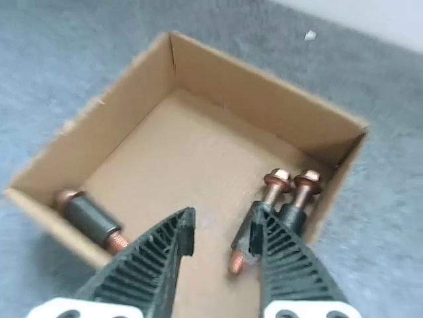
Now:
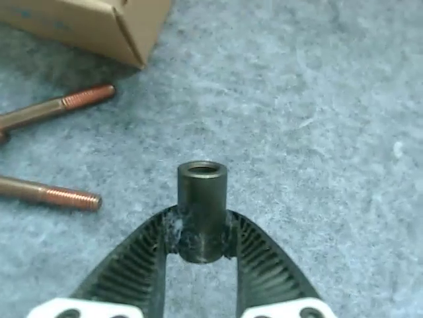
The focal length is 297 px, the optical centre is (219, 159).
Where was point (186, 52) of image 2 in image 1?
out of view
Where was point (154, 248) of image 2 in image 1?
on the gripper
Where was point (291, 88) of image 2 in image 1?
out of view
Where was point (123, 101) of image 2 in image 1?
out of view
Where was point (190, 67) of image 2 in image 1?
out of view
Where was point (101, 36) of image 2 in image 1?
out of view
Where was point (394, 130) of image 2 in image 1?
out of view
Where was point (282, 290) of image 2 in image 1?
on the gripper
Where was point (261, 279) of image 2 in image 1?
on the gripper
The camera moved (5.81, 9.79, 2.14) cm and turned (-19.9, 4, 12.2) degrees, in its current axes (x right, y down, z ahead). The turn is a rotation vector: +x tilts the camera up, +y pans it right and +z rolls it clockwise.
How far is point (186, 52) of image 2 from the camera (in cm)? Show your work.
In image 1: out of view, so can't triangulate
Estimated depth ~ 17.8 cm
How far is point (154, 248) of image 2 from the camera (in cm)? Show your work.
In image 1: it moves with the camera, so can't triangulate
Estimated depth ~ 9.4 cm
